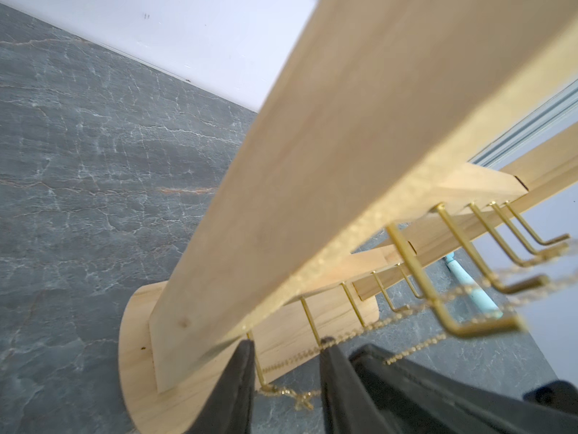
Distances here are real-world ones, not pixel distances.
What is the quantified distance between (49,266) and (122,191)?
7.5 centimetres

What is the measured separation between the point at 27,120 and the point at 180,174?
124mm

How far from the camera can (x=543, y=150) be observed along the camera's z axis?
165 mm

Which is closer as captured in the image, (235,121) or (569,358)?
(235,121)

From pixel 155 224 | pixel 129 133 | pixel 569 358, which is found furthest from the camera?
pixel 569 358

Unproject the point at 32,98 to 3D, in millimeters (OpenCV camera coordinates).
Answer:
(-230, -99, 211)

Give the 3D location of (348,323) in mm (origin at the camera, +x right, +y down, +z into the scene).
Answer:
(61, 102, 252)

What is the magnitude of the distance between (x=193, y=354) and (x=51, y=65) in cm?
31.2

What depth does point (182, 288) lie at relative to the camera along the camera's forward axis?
0.097 meters

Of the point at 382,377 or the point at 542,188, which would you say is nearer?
the point at 382,377

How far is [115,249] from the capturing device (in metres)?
0.183

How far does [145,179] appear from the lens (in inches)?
8.99

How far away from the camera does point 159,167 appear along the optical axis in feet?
0.799

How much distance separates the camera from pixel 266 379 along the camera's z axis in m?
0.186

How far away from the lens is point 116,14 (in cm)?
30.2

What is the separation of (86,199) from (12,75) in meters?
0.139

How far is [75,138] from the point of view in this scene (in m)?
0.212

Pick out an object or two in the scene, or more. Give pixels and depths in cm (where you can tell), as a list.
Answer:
- small pendant [302, 402]: 19.5 cm
- bottom-row hook [262, 382]
